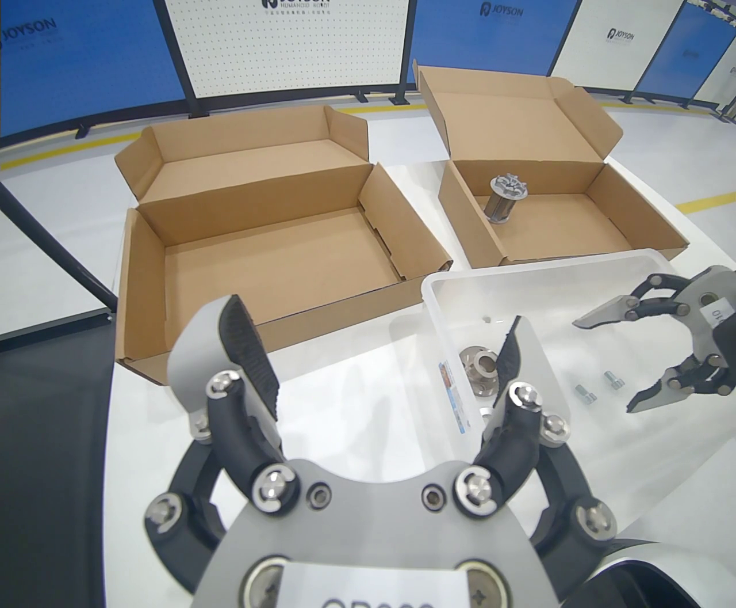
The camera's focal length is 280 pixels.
range to the spot at pixel (417, 417) (inches)	11.2
the spot at pixel (166, 435) depth value (inches)	10.2
the spot at pixel (648, 130) distance to camera (inches)	86.3
spatial distance the spot at pixel (648, 130) to the spot at pixel (166, 435) (inches)	148.1
the spot at pixel (536, 181) vs the spot at pixel (192, 359) nearer camera	spot at pixel (192, 359)
point-to-point distance the spot at pixel (536, 181)–the spot at pixel (479, 41) (inches)	84.3
